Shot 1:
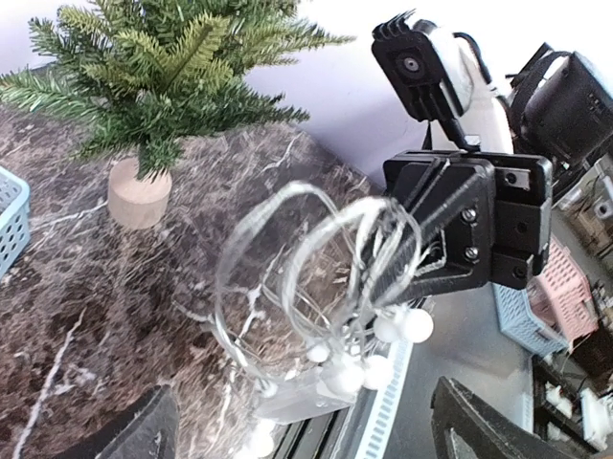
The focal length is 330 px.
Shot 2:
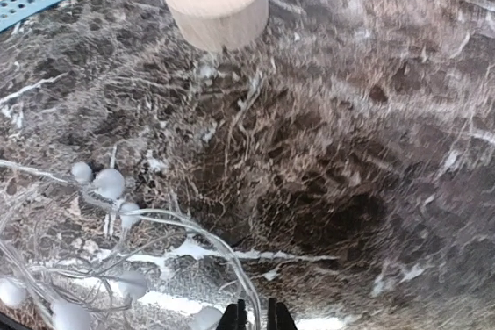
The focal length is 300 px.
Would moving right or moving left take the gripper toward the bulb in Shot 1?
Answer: Right
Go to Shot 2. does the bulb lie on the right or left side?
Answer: Left
